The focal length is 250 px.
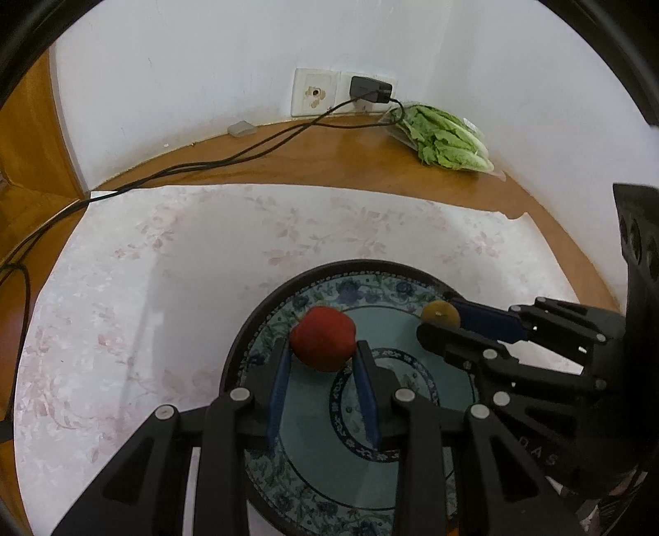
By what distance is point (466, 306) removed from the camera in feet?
0.44

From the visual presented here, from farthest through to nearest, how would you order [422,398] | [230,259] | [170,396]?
[230,259]
[170,396]
[422,398]

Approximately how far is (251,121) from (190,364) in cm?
34.8

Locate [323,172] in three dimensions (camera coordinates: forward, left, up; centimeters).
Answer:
(26.7, -0.5, 12.4)

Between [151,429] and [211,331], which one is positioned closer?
[151,429]

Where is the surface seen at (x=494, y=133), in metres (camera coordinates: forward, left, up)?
(0.418, -0.420, 0.355)

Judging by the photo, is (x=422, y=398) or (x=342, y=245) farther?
(x=342, y=245)

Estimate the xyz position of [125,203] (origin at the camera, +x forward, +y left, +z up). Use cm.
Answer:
(19.4, 19.8, 8.1)

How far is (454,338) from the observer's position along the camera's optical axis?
0.11 m

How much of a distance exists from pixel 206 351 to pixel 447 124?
1.480 ft

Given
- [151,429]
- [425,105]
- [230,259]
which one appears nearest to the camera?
[151,429]

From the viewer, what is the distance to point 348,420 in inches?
4.60

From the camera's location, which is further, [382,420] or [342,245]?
[342,245]

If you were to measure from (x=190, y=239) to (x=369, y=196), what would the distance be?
177mm

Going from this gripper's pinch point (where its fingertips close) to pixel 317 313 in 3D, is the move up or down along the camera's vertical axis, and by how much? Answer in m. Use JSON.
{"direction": "up", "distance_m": 0.020}

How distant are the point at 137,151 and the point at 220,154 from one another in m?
0.12

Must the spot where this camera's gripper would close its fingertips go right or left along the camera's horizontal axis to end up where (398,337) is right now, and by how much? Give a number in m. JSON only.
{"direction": "right", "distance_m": 0.050}

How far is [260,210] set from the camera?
210mm

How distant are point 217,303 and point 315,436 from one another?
9.8 centimetres

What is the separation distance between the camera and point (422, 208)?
0.25 m

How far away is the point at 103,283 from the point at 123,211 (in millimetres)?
89

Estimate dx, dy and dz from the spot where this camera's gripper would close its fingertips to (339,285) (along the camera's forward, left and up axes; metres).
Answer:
(0.027, -0.013, 0.032)

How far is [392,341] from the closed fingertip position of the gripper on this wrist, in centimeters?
4.9

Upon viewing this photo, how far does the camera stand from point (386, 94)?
33.7cm

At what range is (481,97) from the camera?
1.266ft

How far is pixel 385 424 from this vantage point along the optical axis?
0.07 metres

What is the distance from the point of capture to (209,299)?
0.495 ft
